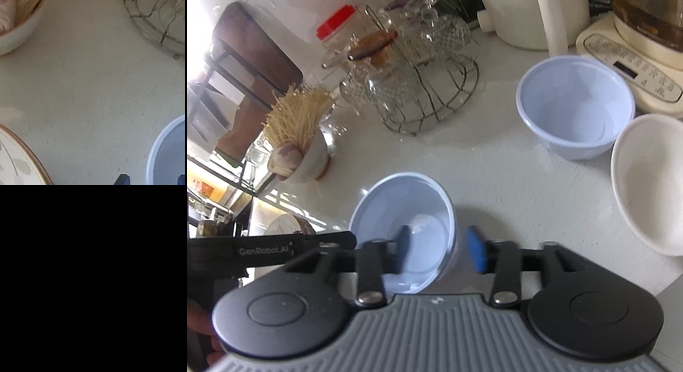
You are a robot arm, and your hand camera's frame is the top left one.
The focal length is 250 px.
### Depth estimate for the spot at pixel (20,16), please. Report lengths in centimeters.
Estimated at 21.3 cm.

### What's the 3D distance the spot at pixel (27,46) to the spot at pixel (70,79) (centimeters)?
That's roughly 6.6 cm.

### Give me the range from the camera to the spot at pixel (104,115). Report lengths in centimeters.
Estimated at 24.3 cm.

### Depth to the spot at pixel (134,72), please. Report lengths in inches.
10.5 in or so.

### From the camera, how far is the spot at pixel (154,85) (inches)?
Close to 10.3 in.

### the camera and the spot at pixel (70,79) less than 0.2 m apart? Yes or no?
no

